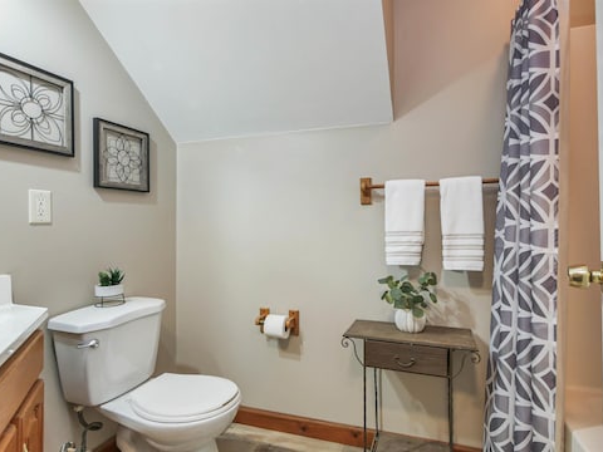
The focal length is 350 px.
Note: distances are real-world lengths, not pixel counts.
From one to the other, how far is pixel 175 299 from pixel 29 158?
43.6 inches

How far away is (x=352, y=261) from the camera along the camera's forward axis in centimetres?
181

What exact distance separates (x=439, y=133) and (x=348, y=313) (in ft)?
3.31

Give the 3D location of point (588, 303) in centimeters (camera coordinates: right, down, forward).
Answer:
(125, 34, 149)

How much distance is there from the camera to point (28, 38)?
1342mm

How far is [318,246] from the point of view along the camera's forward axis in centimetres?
187

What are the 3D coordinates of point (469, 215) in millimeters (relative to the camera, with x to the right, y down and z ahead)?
(745, -47, 1525)

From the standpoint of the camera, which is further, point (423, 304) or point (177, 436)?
point (423, 304)

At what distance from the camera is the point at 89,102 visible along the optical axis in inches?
62.6

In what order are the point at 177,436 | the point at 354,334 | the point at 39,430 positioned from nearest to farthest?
the point at 39,430
the point at 177,436
the point at 354,334

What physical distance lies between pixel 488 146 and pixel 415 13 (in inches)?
30.3

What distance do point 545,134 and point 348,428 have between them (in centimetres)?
162

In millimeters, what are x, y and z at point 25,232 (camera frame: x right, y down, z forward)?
(-1036, 26, 1336)

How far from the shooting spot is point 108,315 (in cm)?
141

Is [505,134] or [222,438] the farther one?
[222,438]

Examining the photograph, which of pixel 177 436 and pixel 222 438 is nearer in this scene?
pixel 177 436

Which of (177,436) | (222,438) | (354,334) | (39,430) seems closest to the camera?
(39,430)

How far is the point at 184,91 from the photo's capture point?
1.88m

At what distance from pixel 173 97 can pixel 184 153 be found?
37cm

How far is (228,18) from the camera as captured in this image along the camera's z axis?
1.53 m

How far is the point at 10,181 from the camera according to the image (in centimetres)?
129

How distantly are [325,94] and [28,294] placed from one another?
5.00 feet

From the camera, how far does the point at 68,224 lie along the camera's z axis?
150 centimetres
